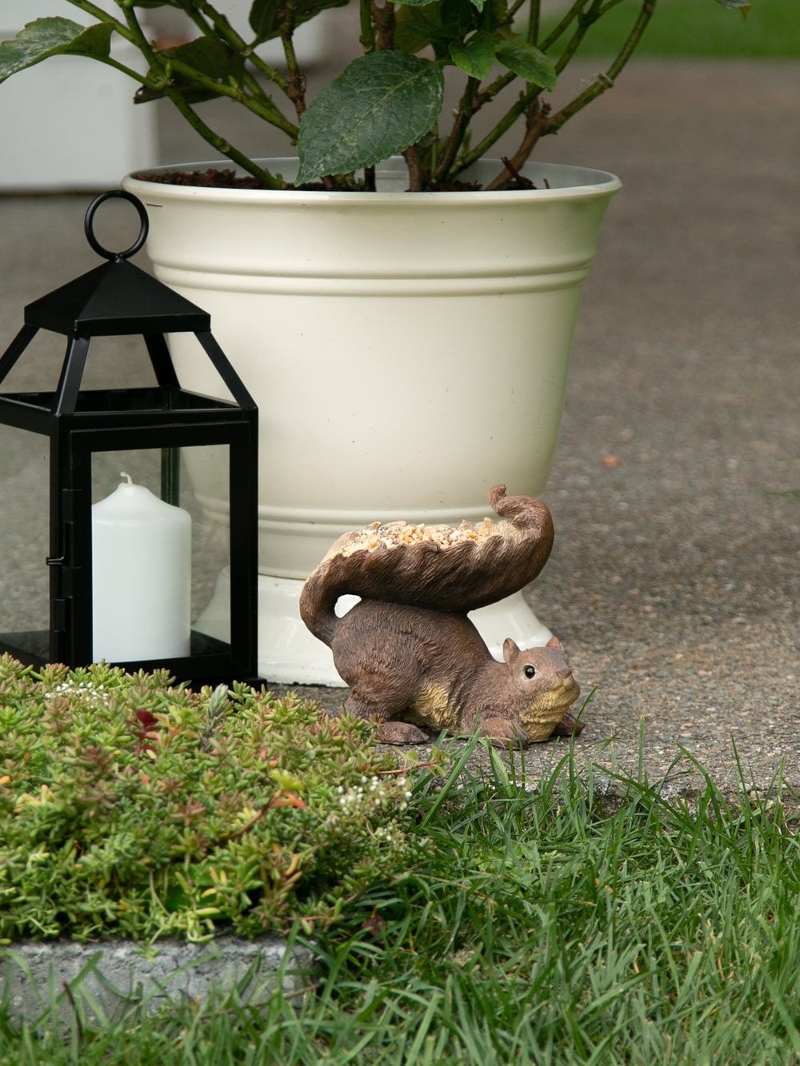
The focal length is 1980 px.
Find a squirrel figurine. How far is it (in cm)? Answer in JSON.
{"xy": [437, 632], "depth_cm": 145.0}
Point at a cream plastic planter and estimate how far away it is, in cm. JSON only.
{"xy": [384, 356], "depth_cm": 154.3}
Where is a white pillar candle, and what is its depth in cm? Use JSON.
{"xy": [141, 576], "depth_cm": 147.9}
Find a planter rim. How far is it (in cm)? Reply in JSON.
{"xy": [376, 198], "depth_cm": 149.3}
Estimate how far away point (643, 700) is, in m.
1.555
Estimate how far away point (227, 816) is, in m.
1.226
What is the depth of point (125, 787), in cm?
122.9
